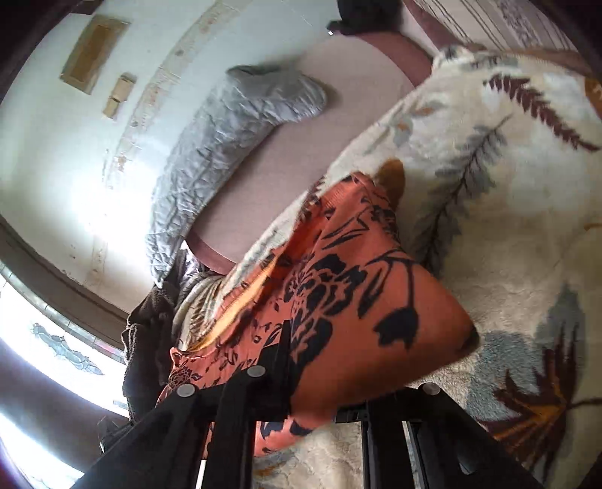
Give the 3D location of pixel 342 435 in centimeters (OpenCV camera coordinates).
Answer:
(2.7, 12.3, 13.4)

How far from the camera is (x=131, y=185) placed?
0.69 metres

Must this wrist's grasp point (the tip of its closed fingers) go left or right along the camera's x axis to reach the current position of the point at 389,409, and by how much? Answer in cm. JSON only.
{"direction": "right", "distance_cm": 2.5}

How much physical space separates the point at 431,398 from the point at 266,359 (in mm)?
68

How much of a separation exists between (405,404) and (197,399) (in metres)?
0.07

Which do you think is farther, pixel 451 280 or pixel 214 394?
pixel 451 280

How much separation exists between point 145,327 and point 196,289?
237mm

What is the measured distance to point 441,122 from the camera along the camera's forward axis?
0.697 ft

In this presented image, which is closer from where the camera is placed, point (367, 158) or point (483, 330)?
point (483, 330)

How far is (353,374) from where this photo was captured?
0.220ft

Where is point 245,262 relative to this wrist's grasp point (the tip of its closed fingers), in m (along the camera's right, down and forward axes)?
(-0.132, -0.043, 0.363)

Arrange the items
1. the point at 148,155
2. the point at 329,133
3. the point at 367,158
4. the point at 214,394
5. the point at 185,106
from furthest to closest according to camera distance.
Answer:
1. the point at 148,155
2. the point at 185,106
3. the point at 329,133
4. the point at 367,158
5. the point at 214,394

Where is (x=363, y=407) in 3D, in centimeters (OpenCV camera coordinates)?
(1.9, 4.8, 6.6)

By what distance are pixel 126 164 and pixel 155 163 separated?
140 millimetres

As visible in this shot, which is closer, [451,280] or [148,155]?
[451,280]

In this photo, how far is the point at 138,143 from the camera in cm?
59.0

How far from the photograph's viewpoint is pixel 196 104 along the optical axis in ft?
1.82

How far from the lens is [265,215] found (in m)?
0.51

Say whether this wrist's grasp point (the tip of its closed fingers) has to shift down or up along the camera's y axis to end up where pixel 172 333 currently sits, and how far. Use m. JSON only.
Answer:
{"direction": "down", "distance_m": 0.173}

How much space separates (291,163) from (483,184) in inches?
14.75

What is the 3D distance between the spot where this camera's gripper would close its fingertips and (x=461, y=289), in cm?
10.9

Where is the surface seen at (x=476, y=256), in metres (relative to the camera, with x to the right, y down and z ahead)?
(0.120, -0.006, 0.131)

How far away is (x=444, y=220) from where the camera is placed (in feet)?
0.55

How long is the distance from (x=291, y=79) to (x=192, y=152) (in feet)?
0.80

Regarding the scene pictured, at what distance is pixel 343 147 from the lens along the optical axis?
0.42m

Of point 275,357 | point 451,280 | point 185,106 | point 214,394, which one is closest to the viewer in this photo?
point 214,394

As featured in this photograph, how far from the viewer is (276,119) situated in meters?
0.37
